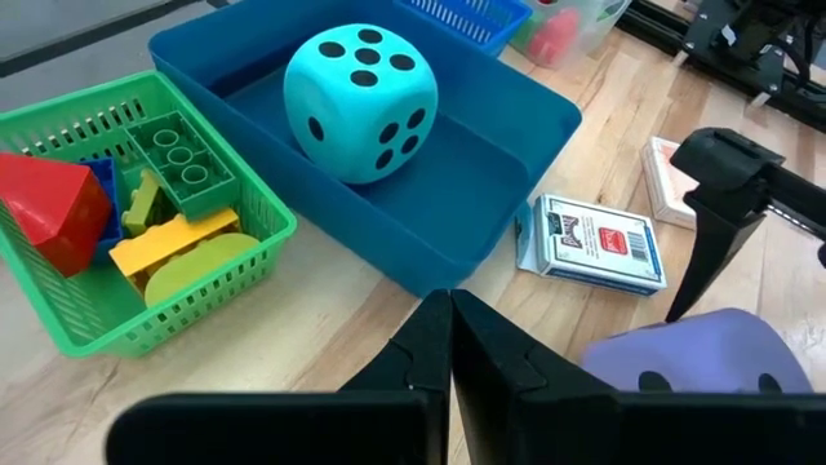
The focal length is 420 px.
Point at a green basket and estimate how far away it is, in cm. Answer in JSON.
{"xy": [98, 320], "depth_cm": 22.0}
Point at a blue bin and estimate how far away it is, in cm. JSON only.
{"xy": [422, 220], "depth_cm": 31.2}
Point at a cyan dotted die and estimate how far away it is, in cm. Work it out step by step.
Position in the image: (359, 82)
Opposite edges: (327, 31), (396, 169)
Size in pixels = √((396 - 327)² + (169 - 31)²) = 154 px
Physical size ≈ 10.1 cm
Distance from the camera = focal length · physical size / size in pixels = 420 · 10.1 / 154 = 27.5 cm
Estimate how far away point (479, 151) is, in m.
0.368
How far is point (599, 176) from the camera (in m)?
0.381
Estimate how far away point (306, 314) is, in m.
0.254
